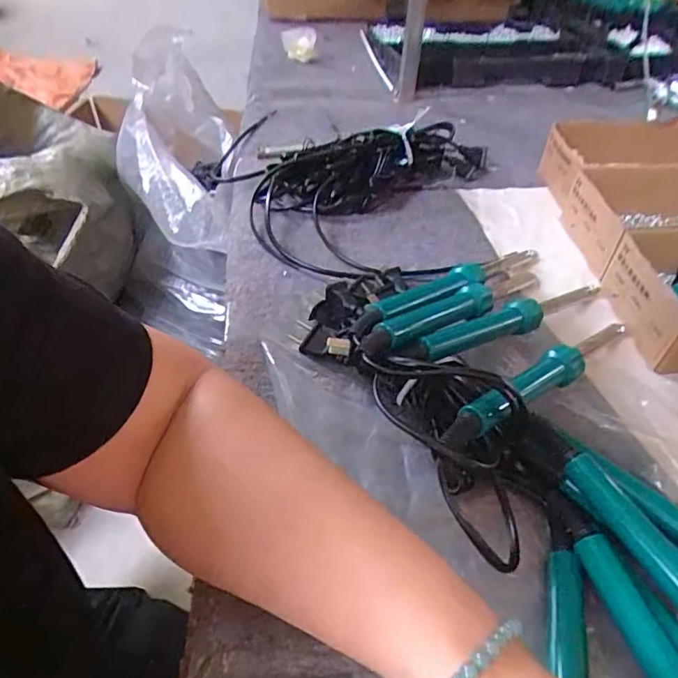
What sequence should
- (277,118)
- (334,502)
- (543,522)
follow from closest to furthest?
(334,502) < (543,522) < (277,118)

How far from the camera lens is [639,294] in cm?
40.0

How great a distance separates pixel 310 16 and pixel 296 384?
3.373 ft

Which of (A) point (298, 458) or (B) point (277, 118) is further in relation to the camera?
(B) point (277, 118)

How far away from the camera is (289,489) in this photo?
244 mm

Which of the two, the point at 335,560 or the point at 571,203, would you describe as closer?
the point at 335,560

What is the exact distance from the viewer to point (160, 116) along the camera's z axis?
0.81 meters

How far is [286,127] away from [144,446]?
517mm

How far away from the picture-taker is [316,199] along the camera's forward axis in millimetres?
530

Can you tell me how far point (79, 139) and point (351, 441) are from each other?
0.70 meters

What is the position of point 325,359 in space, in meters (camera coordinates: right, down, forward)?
(-0.010, 0.014, 0.376)

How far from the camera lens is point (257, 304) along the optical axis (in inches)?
17.21

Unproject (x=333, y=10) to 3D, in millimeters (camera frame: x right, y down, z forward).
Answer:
(-12, -640, 1045)

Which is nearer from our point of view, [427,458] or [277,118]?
[427,458]

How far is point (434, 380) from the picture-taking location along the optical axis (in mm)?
316

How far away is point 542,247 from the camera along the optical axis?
50.9 centimetres

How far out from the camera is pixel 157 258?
70.3 centimetres

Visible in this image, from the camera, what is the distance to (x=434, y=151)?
1.839 feet

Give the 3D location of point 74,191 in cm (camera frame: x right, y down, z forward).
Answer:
(-28.2, -15.8, 57.3)

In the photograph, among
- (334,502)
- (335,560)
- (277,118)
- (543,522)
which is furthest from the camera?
(277,118)

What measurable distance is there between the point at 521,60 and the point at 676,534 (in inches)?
26.70

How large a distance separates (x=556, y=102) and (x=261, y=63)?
0.47 meters

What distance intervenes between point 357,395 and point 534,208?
333 millimetres
